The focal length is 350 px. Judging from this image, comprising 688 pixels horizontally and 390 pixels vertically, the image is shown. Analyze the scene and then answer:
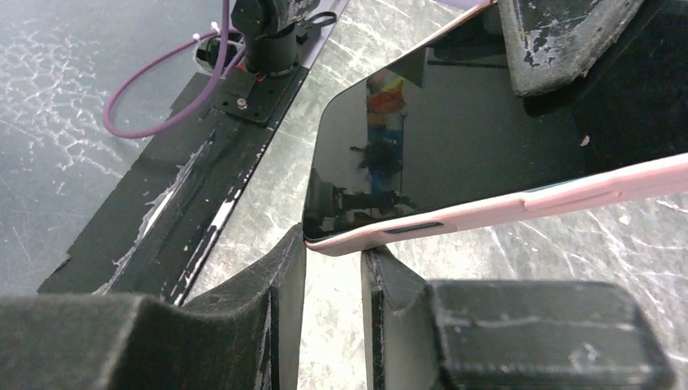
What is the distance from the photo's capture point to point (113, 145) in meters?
0.383

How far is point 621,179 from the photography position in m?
0.068

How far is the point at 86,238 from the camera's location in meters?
0.330

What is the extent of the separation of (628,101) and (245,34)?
0.391 m

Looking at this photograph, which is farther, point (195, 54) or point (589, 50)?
point (195, 54)

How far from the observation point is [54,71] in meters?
0.423

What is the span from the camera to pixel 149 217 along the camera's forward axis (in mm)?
348

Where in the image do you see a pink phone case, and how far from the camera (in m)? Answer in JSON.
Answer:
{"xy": [503, 207], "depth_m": 0.083}

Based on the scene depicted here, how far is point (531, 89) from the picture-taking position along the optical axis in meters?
0.086

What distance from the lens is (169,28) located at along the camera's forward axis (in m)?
0.481

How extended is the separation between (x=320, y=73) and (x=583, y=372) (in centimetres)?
48.6

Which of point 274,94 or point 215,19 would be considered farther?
point 215,19

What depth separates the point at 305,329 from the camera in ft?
1.049

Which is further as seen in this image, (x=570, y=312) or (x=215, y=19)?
(x=215, y=19)

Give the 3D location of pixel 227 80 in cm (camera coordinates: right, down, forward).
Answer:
(-15.3, -14.0, 43.6)

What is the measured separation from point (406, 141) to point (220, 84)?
0.389m

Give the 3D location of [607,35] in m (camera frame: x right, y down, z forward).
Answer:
(0.058, -0.035, 0.078)
